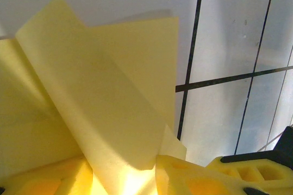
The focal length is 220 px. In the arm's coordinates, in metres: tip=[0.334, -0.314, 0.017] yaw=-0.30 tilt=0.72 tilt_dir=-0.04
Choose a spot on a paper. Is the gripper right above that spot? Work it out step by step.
Paper: at (103, 112)
Going straight down, the gripper lands at: (121, 164)
Gap right in the picture ≈ -0.011 m
Gap up in the picture ≈ 0.028 m
Picture right, in the arm's axes = (cos(yaw), sin(yaw)) = (cos(-0.30), sin(-0.30)) = (0.955, -0.296)
Picture up, in the arm's axes = (-sin(yaw), cos(yaw)) = (0.296, 0.955)
Move = gap right · picture right + gap up · picture up = -0.011 · (0.955, -0.296) + 0.028 · (0.296, 0.955) = (-0.002, 0.030) m
Goal = tip + move = (0.334, -0.314) + (-0.002, 0.030) = (0.332, -0.284) m
Distance to move = √((-0.002)² + 0.030²) = 0.030 m
Lined up (within 0.02 m)? 0.030 ≥ 0.02, so no
